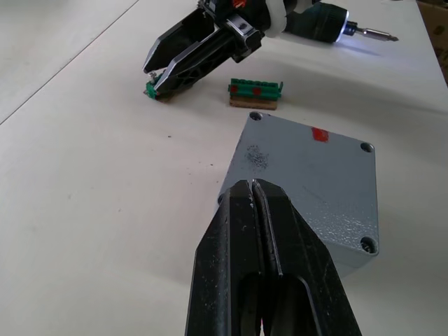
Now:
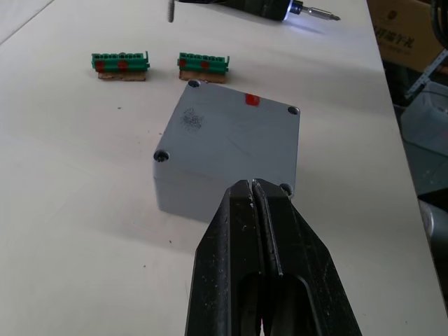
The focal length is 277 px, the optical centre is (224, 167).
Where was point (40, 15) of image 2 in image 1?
[95, 41]
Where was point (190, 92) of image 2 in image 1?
[252, 125]
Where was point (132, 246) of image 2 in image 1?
[183, 291]
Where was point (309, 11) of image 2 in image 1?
[364, 32]
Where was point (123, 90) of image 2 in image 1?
[173, 116]
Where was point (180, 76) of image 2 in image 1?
[230, 102]
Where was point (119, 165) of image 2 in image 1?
[169, 198]
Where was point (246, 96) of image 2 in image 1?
[312, 130]
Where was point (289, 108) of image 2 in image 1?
[362, 145]
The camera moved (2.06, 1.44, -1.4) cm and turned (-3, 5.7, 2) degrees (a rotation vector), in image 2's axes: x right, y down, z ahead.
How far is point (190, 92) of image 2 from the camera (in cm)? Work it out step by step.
Match in image 1: (252, 125)
Lens distortion: small
With the camera's turn undone = (252, 125) rotated by (3, -5.7, -2) degrees = (223, 110)
Shift in x = 223 − 190 = 33 px
Pixels from centre = 223 − 224 = -1 px
Depth = (focal length × move right − pixels from centre × move ahead) ÷ shift = (277 × 2.06 − (-1) × (-1.4)) ÷ 33 = (570.62 − 1.4) ÷ 33 = 569.22 ÷ 33 = 17.2 cm
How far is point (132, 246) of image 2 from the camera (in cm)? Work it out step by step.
Match in image 1: (183, 291)
Lens distortion: small
With the camera's turn undone = (183, 291) rotated by (3, -5.7, -2) degrees = (160, 278)
Shift in y = 278 − 246 = 32 px
Pixels from centre = 278 − 167 = 111 px
Depth = (focal length × move down − pixels from centre × move ahead) ÷ shift = (277 × 1.44 − 111 × (-1.4)) ÷ 32 = (398.88 − (-155.4)) ÷ 32 = 554.28 ÷ 32 = 17.3 cm
